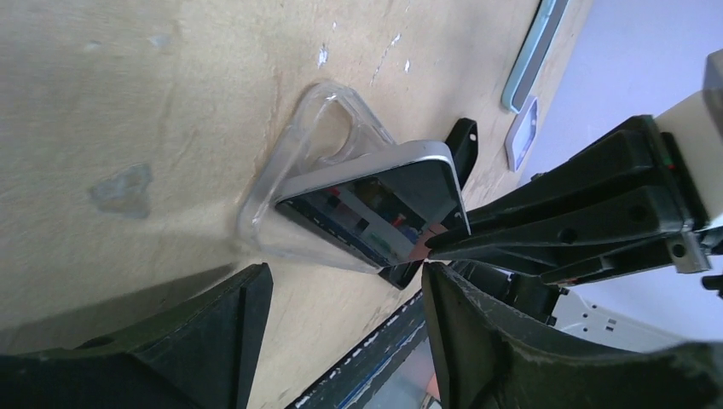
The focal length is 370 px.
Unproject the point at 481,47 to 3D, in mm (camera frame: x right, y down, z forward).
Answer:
(87, -122, 276)

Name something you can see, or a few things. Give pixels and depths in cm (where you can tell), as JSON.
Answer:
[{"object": "clear case", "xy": [325, 128]}, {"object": "phone", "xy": [375, 213], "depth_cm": 16.1}]

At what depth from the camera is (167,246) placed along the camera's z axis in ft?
0.391

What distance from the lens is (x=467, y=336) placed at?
3.54 inches

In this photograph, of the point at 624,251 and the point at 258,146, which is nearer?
the point at 258,146

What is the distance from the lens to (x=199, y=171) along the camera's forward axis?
0.118 meters

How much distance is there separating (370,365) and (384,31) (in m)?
0.313

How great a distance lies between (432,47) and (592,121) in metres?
0.640

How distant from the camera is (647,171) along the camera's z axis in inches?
6.82

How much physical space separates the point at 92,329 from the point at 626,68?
0.838 m

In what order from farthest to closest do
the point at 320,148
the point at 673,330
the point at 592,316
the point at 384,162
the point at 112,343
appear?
the point at 673,330, the point at 592,316, the point at 320,148, the point at 384,162, the point at 112,343

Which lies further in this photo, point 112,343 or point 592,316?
point 592,316

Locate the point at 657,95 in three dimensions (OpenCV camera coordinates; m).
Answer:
(0.519, -0.202, 0.646)

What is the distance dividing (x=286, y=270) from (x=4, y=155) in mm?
119

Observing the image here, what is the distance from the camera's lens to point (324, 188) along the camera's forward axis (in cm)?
14.1

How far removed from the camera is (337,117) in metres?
0.166

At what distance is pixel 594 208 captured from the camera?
0.182 metres

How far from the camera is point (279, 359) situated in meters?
0.214
